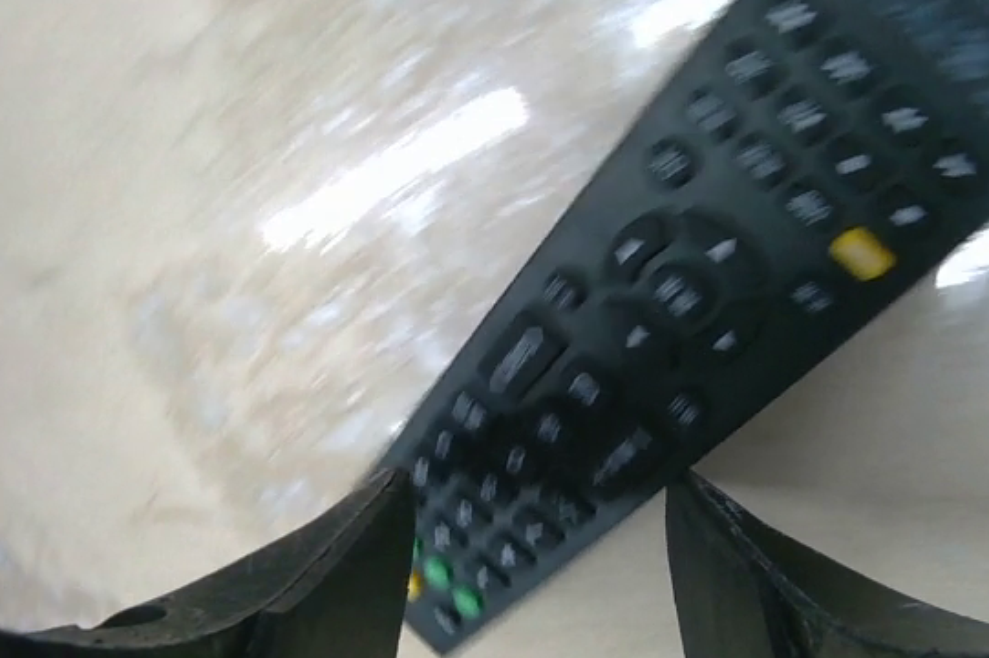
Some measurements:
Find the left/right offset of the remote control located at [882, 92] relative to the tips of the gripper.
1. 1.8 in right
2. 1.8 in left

1.

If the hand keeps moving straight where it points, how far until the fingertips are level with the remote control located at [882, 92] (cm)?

1.1 cm.

